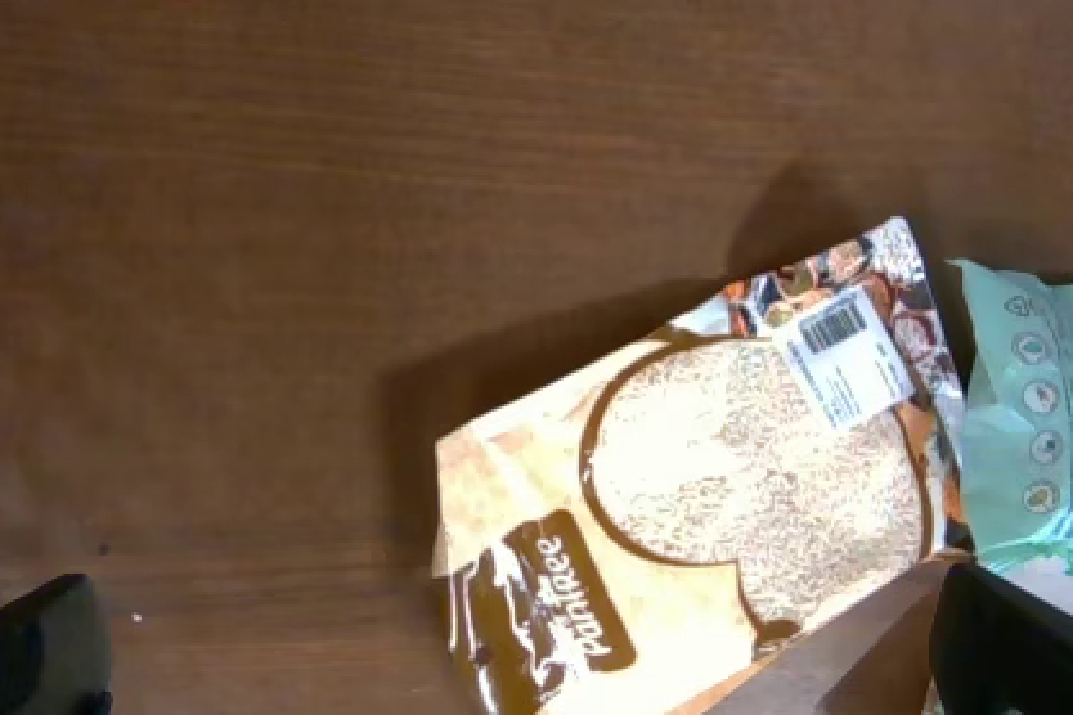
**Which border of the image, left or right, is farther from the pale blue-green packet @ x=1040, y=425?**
Left

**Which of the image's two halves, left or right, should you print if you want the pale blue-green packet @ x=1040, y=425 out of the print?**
Left

